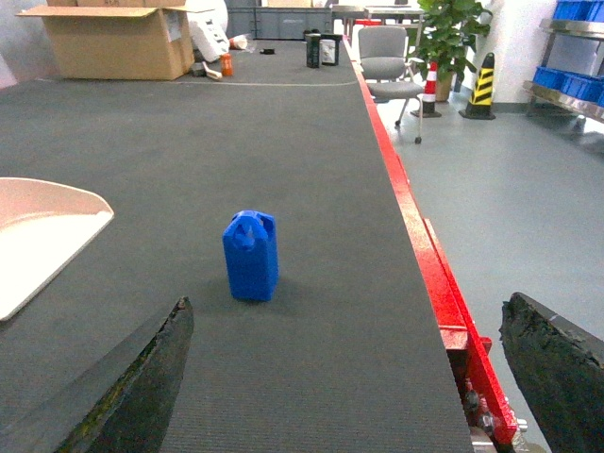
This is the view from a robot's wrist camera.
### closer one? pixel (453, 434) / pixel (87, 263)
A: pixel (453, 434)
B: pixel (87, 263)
A

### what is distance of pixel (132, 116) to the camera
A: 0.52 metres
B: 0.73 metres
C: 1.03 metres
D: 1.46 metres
C

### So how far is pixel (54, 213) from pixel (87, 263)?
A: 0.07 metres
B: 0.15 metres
B

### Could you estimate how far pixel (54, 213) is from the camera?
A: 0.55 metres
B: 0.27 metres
A

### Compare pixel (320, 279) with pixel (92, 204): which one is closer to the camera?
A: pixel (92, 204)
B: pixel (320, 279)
B

